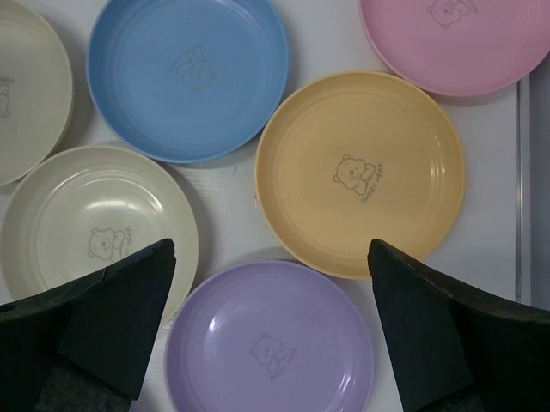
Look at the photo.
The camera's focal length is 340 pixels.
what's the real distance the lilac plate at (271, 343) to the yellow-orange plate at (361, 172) They're about 195 millimetres apart.
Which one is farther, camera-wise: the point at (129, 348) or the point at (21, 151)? The point at (21, 151), it's more distant.
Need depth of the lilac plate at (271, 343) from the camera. Estimated at 338 millimetres.
